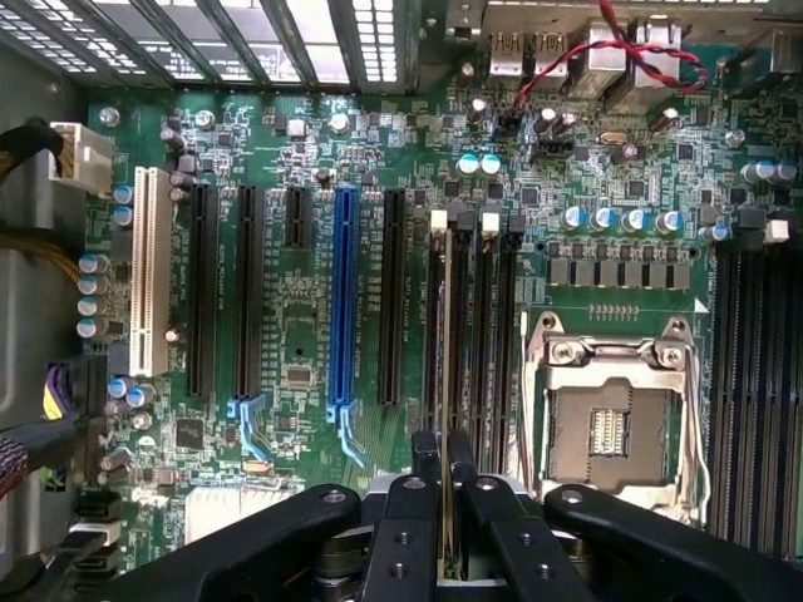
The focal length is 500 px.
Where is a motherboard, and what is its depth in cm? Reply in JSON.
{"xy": [380, 264], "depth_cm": 21.3}
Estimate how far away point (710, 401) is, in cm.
21.3
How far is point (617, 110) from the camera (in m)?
0.21
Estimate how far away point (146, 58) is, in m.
0.19
